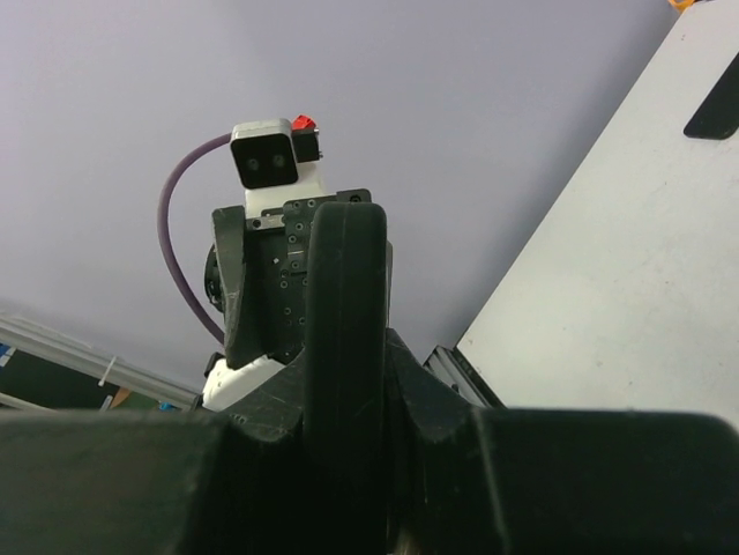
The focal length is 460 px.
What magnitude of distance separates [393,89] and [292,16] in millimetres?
186

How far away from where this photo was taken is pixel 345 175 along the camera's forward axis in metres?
0.765

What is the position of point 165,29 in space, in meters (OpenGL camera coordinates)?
(-0.288, 0.352, -0.643)

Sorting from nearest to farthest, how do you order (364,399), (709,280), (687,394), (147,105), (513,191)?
1. (364,399)
2. (687,394)
3. (709,280)
4. (147,105)
5. (513,191)

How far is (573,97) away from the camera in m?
0.806

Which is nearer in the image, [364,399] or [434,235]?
[364,399]

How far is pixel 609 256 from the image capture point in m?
0.654

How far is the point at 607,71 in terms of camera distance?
2.635 ft

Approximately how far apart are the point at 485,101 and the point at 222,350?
2.084ft

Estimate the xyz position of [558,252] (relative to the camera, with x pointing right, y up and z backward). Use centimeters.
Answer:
(31.7, 3.9, -75.2)

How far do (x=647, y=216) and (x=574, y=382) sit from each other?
25.2 centimetres

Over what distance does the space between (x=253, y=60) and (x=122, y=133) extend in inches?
8.80

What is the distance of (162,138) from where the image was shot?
0.687 m

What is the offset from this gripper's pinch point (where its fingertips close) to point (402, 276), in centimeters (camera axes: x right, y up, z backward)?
(6.8, 1.7, -69.9)

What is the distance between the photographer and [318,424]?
7.6cm

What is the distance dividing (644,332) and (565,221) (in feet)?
0.888

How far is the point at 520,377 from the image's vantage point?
69.7 cm

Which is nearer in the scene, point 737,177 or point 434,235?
point 737,177

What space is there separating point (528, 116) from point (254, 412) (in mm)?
841

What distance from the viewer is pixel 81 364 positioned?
0.742 metres

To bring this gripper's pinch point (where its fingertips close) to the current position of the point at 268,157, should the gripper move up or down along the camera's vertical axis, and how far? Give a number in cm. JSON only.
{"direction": "up", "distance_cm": 10.1}

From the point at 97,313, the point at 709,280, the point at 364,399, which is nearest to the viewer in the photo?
the point at 364,399

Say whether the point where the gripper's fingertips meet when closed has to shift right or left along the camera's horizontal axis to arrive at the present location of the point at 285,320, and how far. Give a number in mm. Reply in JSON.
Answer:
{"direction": "left", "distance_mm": 51}

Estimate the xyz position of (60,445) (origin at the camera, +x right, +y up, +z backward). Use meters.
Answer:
(-0.022, -0.012, -0.032)

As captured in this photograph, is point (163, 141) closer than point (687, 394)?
No

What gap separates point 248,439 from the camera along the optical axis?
0.042 meters

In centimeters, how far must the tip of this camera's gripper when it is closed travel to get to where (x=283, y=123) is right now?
21.6
